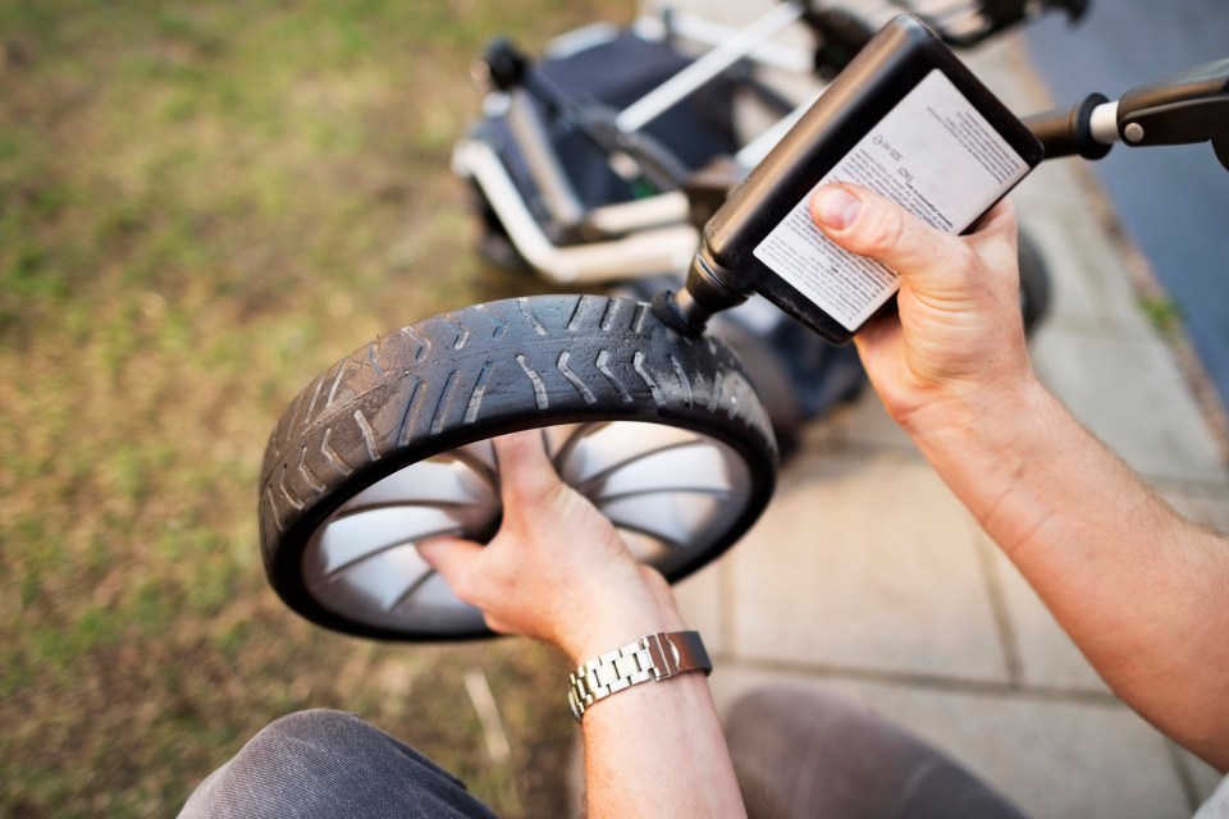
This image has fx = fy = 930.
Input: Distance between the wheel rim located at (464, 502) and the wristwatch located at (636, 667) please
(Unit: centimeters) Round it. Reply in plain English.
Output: The vector from the wheel rim located at (464, 502) to the wristwatch located at (636, 667) has a length of 14 cm.
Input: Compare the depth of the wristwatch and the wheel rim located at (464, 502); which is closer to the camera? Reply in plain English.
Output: Comparing the wristwatch with the wheel rim located at (464, 502), the nearer to the camera is the wristwatch.
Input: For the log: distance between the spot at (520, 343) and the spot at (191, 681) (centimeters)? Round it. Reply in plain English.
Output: The spot at (191, 681) lies at a distance from the spot at (520, 343) of about 44 cm.
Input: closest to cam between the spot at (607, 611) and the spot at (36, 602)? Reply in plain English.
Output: Between the spot at (607, 611) and the spot at (36, 602), the one closer to the camera is the spot at (607, 611).
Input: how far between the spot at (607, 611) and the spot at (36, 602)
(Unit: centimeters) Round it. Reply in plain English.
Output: The direct distance between the spot at (607, 611) and the spot at (36, 602) works out to 49 cm.
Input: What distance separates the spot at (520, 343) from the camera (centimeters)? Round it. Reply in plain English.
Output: The spot at (520, 343) has a depth from the camera of 38 cm.
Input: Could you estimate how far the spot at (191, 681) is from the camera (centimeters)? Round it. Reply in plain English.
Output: In this image, the depth of the spot at (191, 681) is roughly 66 cm.
